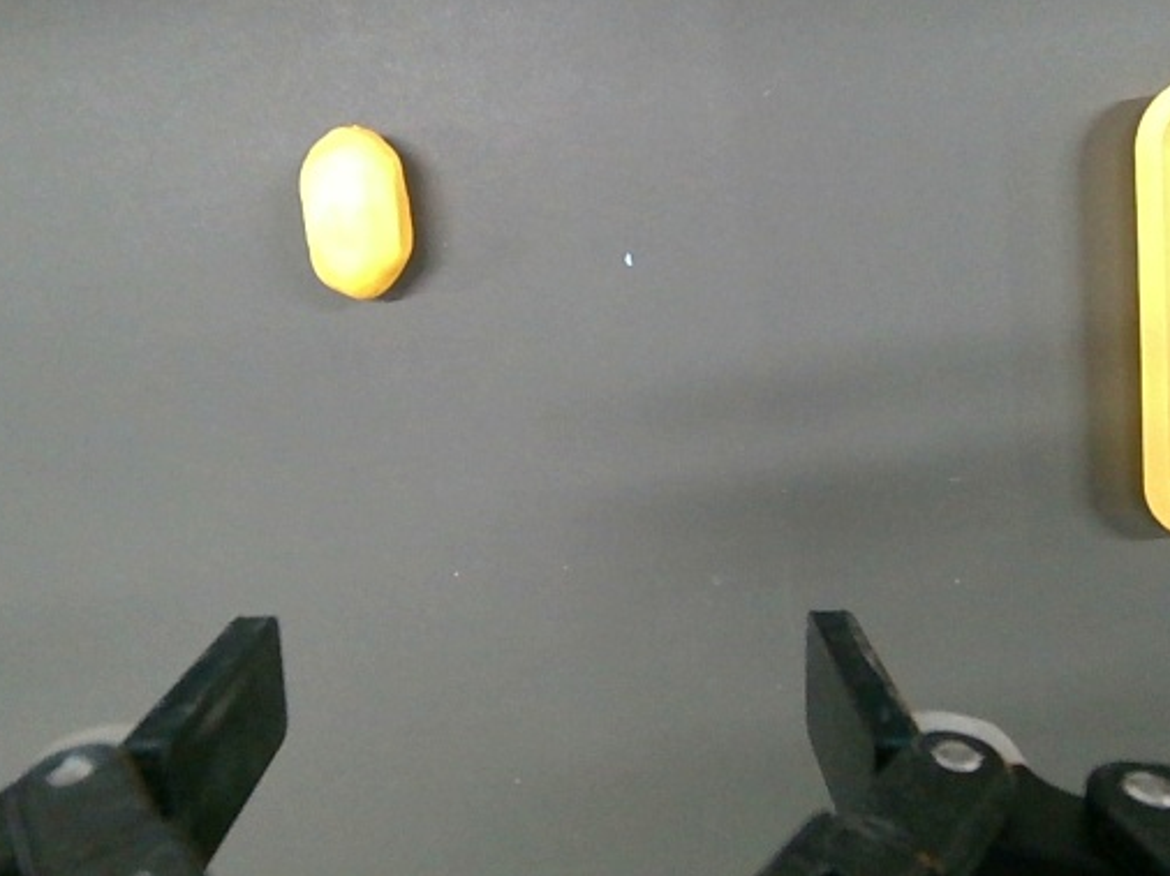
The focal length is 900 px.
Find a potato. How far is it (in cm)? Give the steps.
Pixel: (354, 213)
Edge pixels: (344, 125), (369, 299)
Apparent size = √((369 - 344)² + (299 - 125)²) = 176 px
Real size ≈ 9.4 cm
Depth = focal length × real size / apparent size = 900 × 9.4 / 176 = 48.1 cm
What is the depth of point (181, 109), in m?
0.512
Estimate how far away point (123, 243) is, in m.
0.524
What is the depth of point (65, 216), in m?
0.522
